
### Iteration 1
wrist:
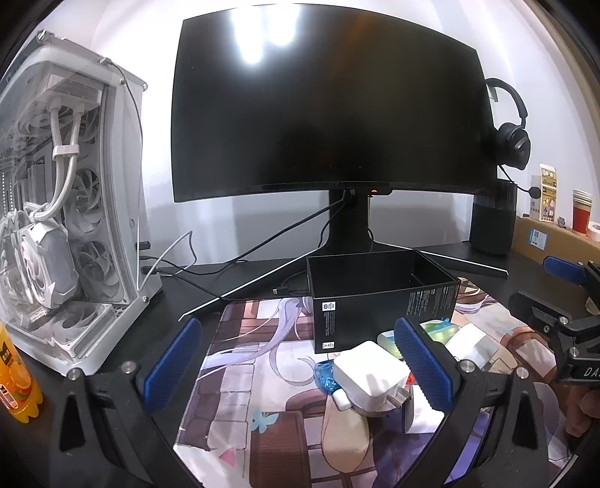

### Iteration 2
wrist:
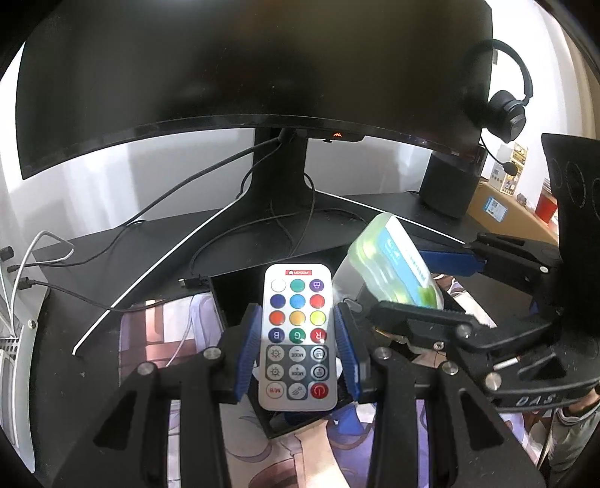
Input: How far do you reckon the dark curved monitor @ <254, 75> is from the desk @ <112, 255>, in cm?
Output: 30.3 cm
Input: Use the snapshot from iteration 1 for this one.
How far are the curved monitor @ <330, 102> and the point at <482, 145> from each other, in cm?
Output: 31.2 cm
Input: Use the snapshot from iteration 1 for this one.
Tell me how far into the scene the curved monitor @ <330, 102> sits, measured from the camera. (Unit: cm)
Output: 28.2 cm
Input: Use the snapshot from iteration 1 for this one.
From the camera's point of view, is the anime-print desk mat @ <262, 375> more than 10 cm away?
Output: yes
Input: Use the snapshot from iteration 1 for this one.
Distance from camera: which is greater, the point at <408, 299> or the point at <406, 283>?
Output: the point at <406, 283>
